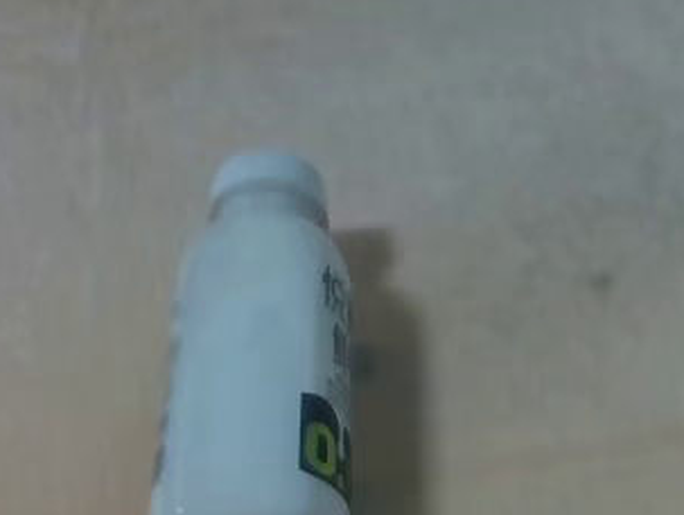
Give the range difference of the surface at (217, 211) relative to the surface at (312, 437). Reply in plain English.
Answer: Looks like 7.6 centimetres.
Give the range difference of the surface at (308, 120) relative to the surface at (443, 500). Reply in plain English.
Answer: Looks like 13.4 centimetres.
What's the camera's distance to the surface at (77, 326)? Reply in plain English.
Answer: Roughly 48.9 centimetres.
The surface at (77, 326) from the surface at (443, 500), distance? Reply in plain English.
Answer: Close to 15.0 centimetres.
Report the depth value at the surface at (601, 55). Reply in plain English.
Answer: 55.5 centimetres from the camera.
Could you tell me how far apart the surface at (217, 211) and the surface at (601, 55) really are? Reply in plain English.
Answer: About 18.6 centimetres apart.
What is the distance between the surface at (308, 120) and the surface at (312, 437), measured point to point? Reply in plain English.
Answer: Approximately 19.6 centimetres.
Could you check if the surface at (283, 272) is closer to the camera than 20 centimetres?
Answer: no
